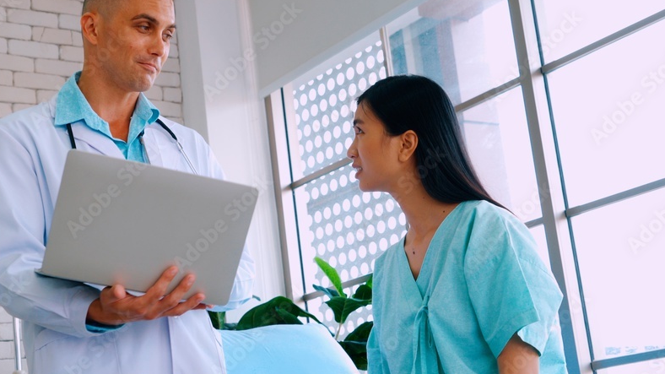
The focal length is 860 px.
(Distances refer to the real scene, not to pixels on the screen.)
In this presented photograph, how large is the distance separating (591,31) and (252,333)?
1766mm

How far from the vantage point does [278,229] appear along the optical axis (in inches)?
197

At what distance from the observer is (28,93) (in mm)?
4472

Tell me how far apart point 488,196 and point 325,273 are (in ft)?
7.80

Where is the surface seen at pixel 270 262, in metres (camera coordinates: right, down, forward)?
(-0.35, 0.43, 4.93)

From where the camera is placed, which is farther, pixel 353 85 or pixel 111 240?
pixel 353 85

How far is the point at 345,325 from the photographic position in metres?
4.57

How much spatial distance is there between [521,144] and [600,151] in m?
0.35

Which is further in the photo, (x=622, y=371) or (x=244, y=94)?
(x=244, y=94)

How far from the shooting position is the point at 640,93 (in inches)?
128

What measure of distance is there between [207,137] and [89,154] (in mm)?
3424

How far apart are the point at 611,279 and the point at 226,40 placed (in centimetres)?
268

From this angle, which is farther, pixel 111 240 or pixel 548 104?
pixel 548 104

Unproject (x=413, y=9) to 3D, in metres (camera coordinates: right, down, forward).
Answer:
(0.39, -0.85, 4.18)

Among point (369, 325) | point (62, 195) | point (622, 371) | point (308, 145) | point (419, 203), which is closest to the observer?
point (62, 195)

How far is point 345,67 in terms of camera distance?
466 cm

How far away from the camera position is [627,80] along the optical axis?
3.31 meters

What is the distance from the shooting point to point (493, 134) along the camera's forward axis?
3773mm

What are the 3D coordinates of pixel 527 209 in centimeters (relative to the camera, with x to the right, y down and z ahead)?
(80, 9, 361)

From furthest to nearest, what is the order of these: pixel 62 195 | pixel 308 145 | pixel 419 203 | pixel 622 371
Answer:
pixel 308 145 > pixel 622 371 > pixel 419 203 > pixel 62 195

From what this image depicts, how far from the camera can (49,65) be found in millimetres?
4586

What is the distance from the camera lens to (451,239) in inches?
73.7

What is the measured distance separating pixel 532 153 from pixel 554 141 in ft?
0.31
